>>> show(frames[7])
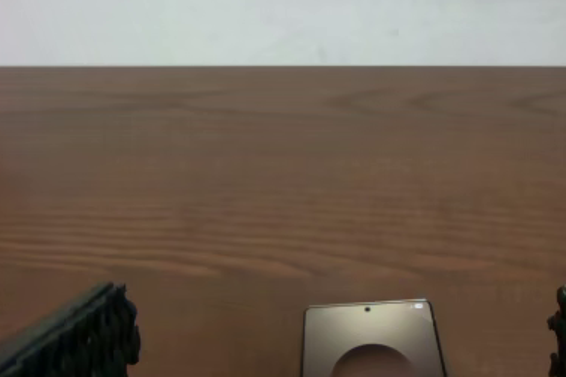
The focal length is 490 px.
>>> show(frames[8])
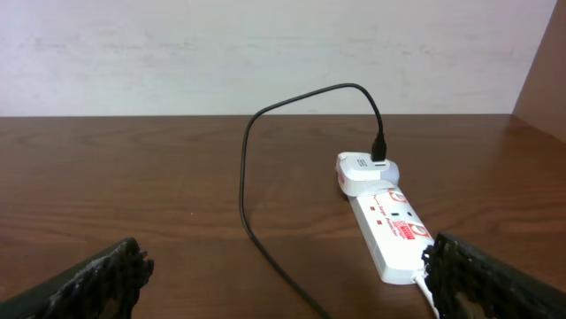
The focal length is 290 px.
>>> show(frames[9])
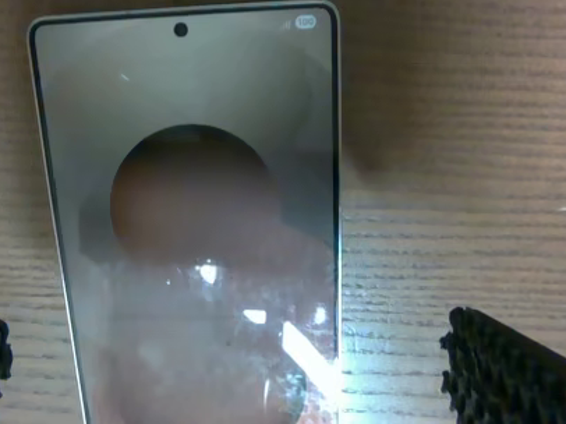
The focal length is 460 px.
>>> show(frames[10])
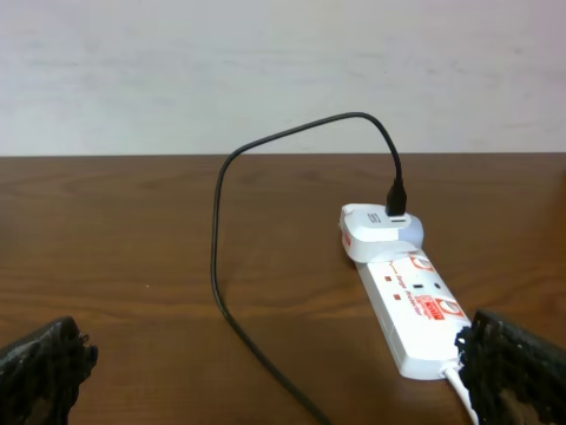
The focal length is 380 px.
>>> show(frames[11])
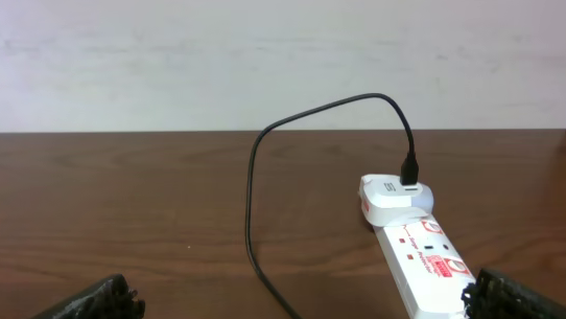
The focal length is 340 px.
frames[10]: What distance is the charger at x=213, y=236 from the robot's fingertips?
Approx. 12.5 inches.

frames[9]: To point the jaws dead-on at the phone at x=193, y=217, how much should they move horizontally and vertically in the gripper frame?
Left by 0.4 inches; up by 0.3 inches.

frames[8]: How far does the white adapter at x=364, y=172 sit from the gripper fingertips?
Approx. 10.3 inches.

